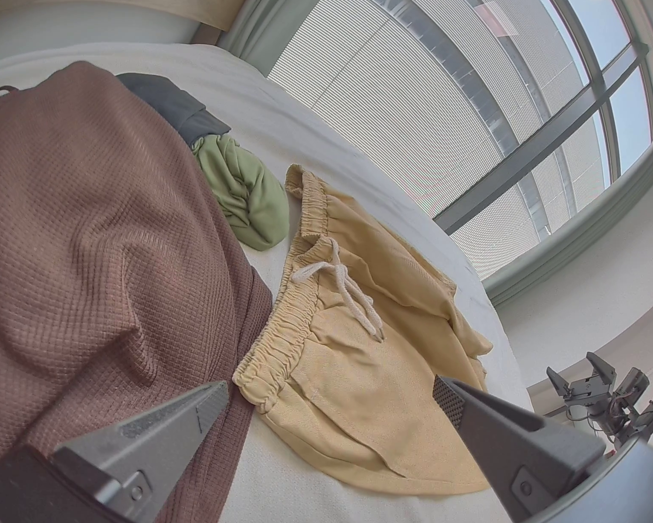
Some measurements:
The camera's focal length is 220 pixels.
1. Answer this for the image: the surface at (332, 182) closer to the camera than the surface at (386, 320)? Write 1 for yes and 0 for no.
0
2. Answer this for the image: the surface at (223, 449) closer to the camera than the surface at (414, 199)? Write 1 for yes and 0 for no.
1
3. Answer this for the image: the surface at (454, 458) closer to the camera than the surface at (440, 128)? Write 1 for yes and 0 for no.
1
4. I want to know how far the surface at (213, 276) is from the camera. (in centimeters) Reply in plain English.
It's about 12.5 cm away.
